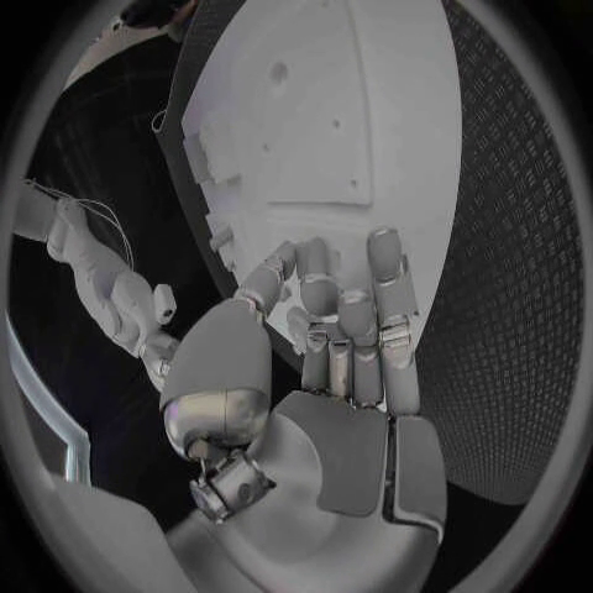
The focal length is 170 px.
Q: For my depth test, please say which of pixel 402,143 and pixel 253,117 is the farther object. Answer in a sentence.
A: Checking pixel 402,143 against pixel 253,117, the farther from the camera turns out to be pixel 253,117.
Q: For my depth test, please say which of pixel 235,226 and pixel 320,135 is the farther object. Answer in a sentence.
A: Checking pixel 235,226 against pixel 320,135, the farther from the camera turns out to be pixel 235,226.
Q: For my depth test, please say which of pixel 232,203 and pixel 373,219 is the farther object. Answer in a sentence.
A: Checking pixel 232,203 against pixel 373,219, the farther from the camera turns out to be pixel 232,203.
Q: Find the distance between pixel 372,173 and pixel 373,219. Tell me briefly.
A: Straight-line distance, pixel 372,173 to pixel 373,219: 2.5cm.
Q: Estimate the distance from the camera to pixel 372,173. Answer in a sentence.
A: From the lens, pixel 372,173 is about 8.4cm away.
